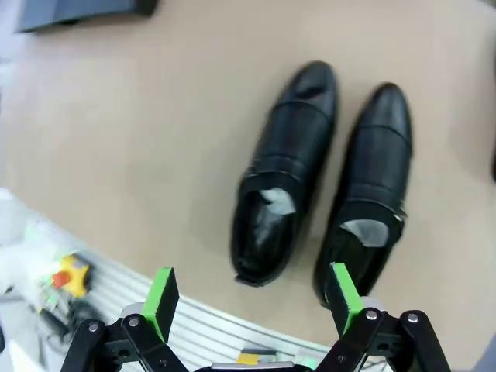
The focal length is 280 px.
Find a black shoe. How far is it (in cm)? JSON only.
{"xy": [277, 182], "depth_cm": 26.7}
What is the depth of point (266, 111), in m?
0.360
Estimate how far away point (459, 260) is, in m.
0.301
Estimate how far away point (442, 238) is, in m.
0.307
